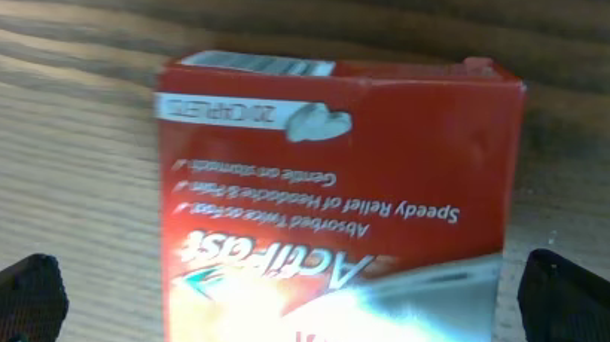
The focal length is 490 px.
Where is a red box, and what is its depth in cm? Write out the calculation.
Pixel: (338, 162)
Opposite edges: (162, 211), (508, 211)
Span in the image = 508 - 162 = 346 px
Physical span ≈ 6.6 cm
Depth = focal length × physical span / span in the image = 490 × 6.6 / 346 = 9.3 cm
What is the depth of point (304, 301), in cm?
9.6
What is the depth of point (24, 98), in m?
0.144
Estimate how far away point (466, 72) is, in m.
0.099
